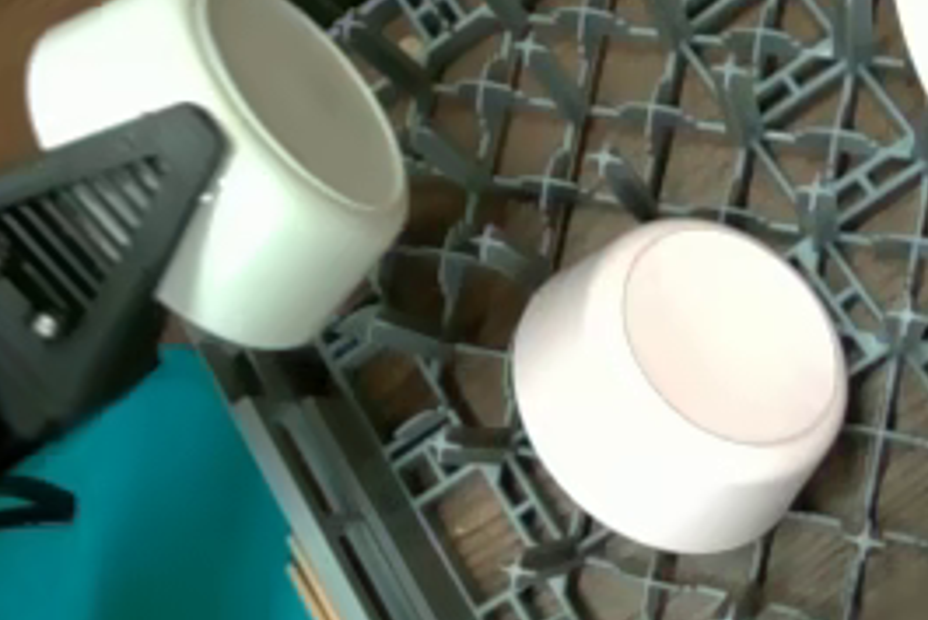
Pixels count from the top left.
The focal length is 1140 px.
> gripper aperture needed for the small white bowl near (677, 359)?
About 106 mm
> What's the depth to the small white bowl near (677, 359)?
About 368 mm
